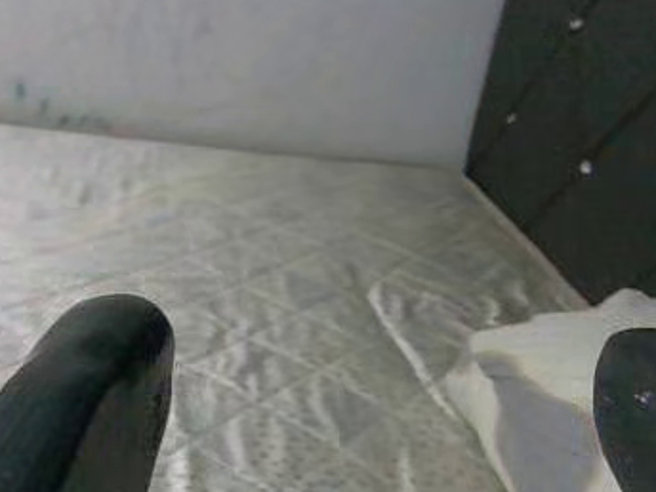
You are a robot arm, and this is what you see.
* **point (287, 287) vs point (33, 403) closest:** Point (33, 403)
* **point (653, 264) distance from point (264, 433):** 53.7 centimeters
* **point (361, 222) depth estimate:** 119.4 centimeters
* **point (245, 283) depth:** 95.0 centimeters
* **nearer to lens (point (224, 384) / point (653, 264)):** Point (224, 384)
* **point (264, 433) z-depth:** 69.2 centimeters
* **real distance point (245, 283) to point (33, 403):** 88.0 centimeters
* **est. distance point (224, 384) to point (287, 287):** 23.0 centimeters
